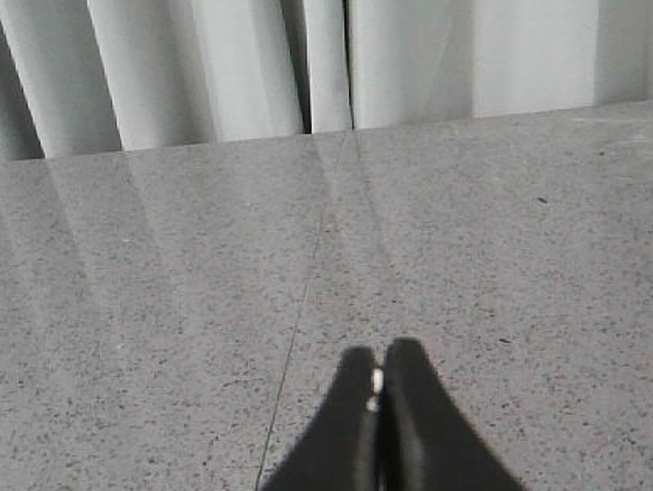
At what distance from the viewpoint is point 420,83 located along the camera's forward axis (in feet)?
2.412

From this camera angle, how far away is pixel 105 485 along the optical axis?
15.14 inches

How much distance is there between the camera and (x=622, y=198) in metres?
0.548

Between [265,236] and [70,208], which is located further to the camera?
[70,208]

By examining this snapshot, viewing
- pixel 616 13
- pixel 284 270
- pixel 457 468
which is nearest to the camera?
pixel 457 468

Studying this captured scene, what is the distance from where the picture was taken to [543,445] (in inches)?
14.11

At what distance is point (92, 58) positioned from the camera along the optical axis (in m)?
0.803

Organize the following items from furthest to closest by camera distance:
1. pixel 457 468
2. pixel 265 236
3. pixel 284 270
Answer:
pixel 265 236 → pixel 284 270 → pixel 457 468

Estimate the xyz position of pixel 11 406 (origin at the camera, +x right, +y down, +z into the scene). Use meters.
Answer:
(-0.175, 0.088, 0.452)

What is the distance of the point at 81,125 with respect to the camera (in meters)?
0.823

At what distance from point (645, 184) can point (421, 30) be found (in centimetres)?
26.2

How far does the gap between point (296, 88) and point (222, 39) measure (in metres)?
0.085

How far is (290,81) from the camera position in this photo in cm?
75.1

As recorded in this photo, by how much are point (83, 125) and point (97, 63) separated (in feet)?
0.221

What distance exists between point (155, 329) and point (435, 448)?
0.431 meters

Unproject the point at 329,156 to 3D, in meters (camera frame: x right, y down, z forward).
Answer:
(0.003, -0.081, 0.700)

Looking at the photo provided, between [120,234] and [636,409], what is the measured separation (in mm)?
412

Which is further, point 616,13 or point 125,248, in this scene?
point 616,13

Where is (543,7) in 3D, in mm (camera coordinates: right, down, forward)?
(199, -219, 684)

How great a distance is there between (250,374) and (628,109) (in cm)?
45.4

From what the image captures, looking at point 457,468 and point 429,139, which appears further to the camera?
point 429,139

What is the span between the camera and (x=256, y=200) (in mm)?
641

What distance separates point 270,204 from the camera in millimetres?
628
